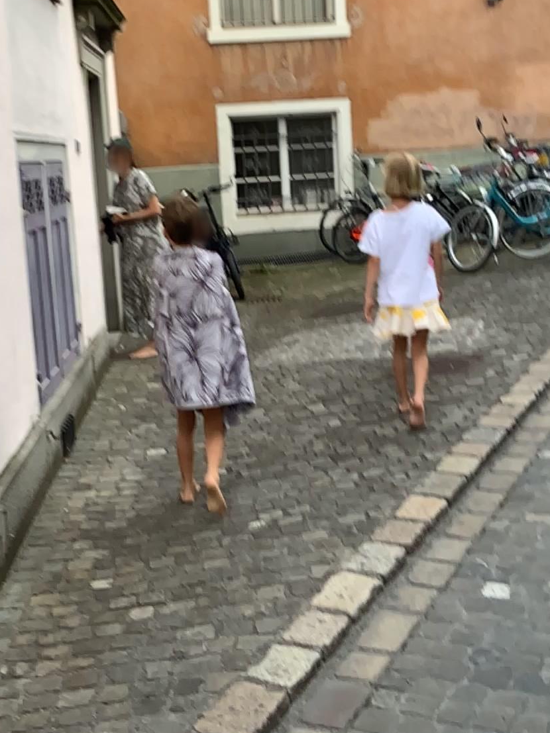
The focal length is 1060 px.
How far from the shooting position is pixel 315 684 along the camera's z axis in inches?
113

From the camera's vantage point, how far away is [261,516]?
159 inches

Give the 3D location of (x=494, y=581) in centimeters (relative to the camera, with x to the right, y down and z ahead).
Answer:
(69, 67, 340)

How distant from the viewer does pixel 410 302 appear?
4.97m

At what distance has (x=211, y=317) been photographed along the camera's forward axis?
4041 mm

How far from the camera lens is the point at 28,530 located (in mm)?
4185

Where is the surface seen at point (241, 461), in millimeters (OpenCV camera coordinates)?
(-150, 424, 4801)

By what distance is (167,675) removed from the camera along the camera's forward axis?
115 inches

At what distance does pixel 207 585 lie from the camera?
11.4 ft

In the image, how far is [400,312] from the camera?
4.96 meters

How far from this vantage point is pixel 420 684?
2.82 m

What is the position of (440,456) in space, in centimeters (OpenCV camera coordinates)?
(69, 37, 447)
